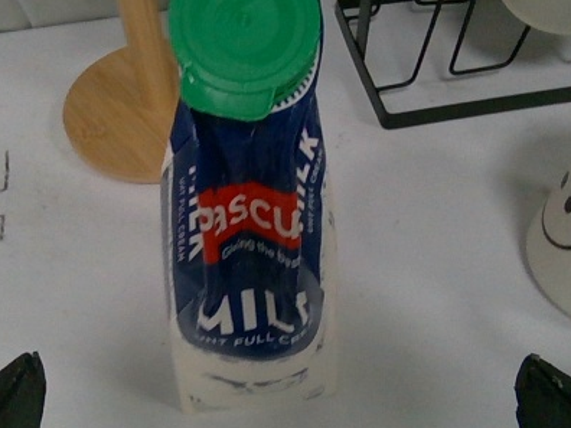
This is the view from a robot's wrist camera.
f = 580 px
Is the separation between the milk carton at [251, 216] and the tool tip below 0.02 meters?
no
